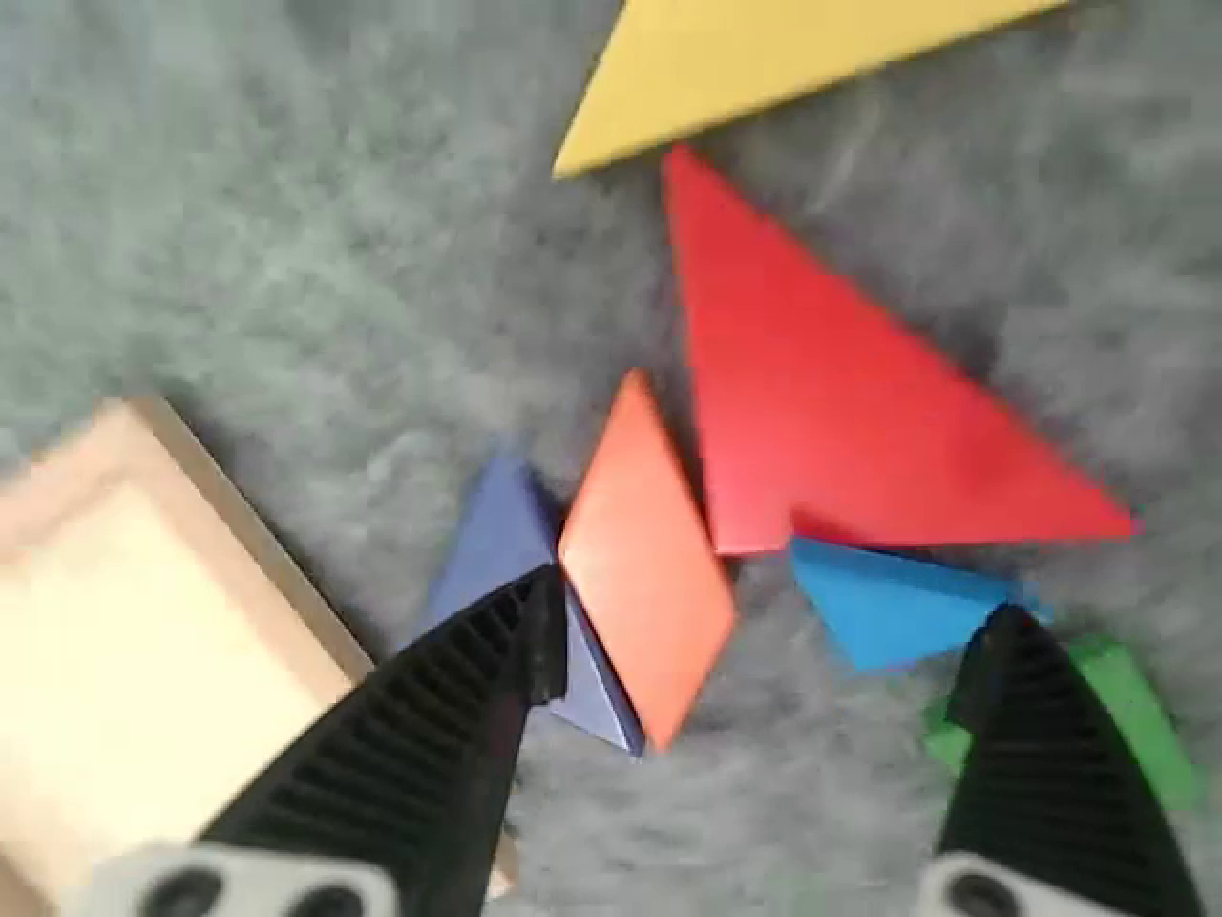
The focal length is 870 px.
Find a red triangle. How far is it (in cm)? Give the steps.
Pixel: (842, 430)
Edge pixels: (730, 553), (910, 332)
Size in the image = √((910 − 730)² + (553 − 332)²) = 285 px
True size ≈ 4.9 cm
Depth = focal length × true size / size in the image = 870 × 4.9 / 285 = 15.0 cm
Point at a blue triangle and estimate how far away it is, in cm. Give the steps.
Pixel: (892, 610)
Edge pixels: (900, 666), (920, 563)
Size in the image = √((920 − 900)² + (666 − 563)²) = 105 px
True size ≈ 1.9 cm
Depth = focal length × true size / size in the image = 870 × 1.9 / 105 = 15.7 cm
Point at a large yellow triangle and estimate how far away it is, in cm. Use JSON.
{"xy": [690, 65], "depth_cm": 13.2}
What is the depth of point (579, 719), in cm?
17.2
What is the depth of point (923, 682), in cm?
16.5
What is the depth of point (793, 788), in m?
0.18
